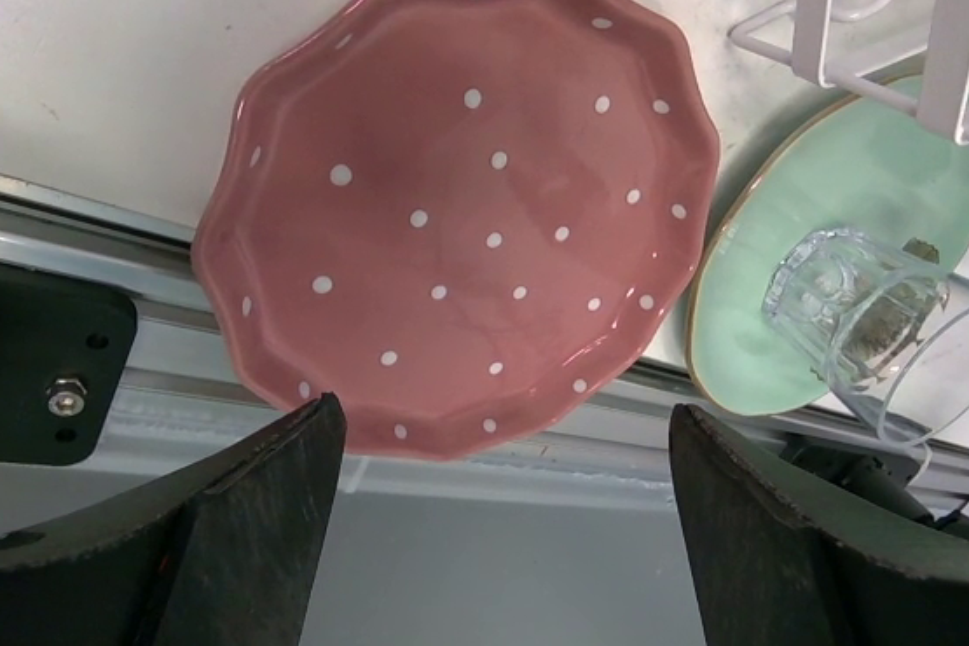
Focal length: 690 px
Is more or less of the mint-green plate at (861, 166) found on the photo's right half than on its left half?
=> more
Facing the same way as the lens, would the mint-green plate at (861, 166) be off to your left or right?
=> right
